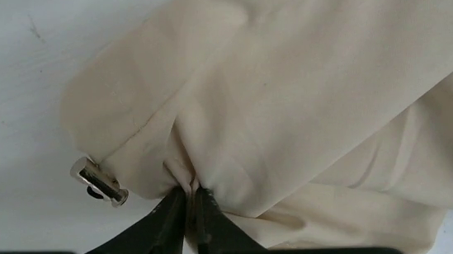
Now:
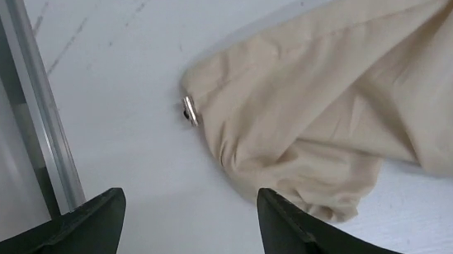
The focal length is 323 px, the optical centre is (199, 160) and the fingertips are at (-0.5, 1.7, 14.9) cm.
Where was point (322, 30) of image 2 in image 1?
out of view
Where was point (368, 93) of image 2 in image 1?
[434, 104]
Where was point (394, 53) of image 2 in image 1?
out of view
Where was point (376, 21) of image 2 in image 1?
out of view
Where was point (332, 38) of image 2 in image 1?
out of view
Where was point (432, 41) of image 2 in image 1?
out of view
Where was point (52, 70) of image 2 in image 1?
out of view
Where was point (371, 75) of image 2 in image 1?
out of view
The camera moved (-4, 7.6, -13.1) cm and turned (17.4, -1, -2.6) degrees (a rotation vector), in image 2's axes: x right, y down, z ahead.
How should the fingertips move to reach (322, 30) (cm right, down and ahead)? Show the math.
Match in image 1: out of view, so can't triangulate
Depth ≈ 25.5 cm
Right of the camera = (x - centre x) * depth / focal length = (322 - 199) * 25.5 / 323 = 9.7 cm
Down from the camera = (y - centre y) * depth / focal length = (30 - 160) * 25.5 / 323 = -10.3 cm
From the fingertips = (right, down, depth) - fingertips = (9.7, -10.3, 25.5) - (-0.5, 1.7, 14.9) = (10.2, -12.0, 10.6) cm
Between the fingers? no
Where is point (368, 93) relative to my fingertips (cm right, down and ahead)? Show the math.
Match in image 1: (434, 104)
Lens distortion: small
Corrected for the turn = (434, 104) rotated by (-17.4, 1, 2.6) degrees = (443, 214)
Parallax in y = 214 - 93 = 121 px
Pixels from centre = 214 - 160 = 54 px
Depth = (focal length * move down - pixels from centre * move ahead) / parallax = (323 * 7.6 - 54 * (-13.1)) / 121 = (2454.8 - (-707.4)) / 121 = 3162.2 / 121 = 26.1 cm
Right of the camera ≈ 13.8 cm
Down from the camera ≈ -5.5 cm
From the fingertips = (right, down, depth) - fingertips = (13.8, -5.5, 26.1) - (-0.5, 1.7, 14.9) = (14.3, -7.2, 11.2) cm
Between the fingers? no
